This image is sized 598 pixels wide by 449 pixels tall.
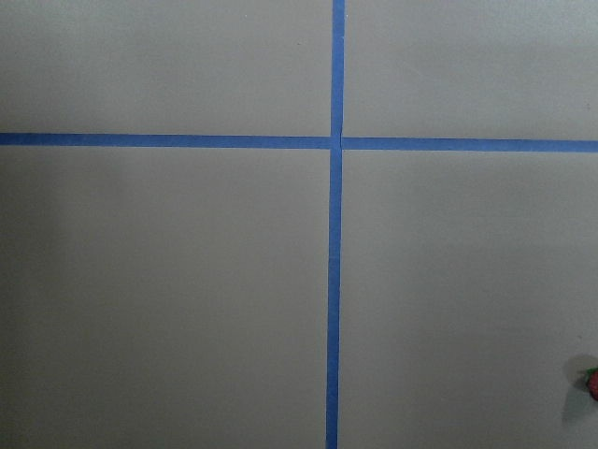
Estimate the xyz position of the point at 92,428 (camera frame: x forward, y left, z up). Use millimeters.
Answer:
(363, 174, -169)

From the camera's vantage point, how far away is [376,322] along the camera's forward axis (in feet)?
1.173

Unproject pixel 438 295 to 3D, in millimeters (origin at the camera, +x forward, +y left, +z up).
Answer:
(356, -114, -56)

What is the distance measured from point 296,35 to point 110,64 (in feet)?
0.493

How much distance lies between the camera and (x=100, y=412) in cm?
36.2

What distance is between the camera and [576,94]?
13.65 inches

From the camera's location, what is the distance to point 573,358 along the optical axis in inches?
14.15

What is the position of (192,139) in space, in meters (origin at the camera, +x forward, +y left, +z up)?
(0.350, 0.086, 0.070)

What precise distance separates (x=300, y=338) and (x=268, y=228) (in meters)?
0.094

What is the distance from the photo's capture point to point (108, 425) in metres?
0.363

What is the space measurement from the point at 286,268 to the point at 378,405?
0.452 ft

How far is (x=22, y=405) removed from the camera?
1.187 ft

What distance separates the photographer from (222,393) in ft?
1.186

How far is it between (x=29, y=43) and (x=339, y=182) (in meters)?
0.272

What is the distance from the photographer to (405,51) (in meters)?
0.345

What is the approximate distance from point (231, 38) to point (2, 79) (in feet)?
0.614

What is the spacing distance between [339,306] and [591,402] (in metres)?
0.228

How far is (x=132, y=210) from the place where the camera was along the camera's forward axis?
35.3 cm
